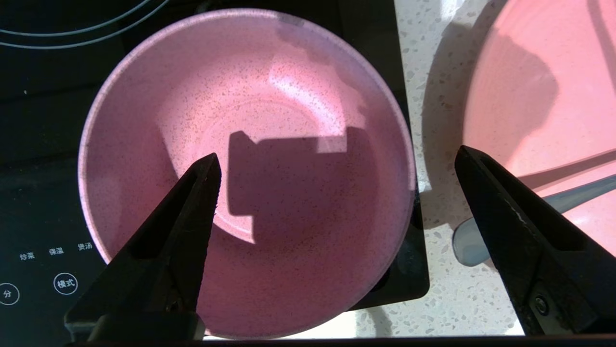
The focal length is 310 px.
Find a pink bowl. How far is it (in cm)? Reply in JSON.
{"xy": [269, 97], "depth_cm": 15.4}
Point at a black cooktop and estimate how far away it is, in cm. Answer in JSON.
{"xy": [44, 145], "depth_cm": 16.1}
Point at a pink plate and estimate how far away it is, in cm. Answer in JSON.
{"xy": [544, 86], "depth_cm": 16.1}
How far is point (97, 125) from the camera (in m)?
0.115
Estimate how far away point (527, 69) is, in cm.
15.9
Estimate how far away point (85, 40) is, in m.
0.155
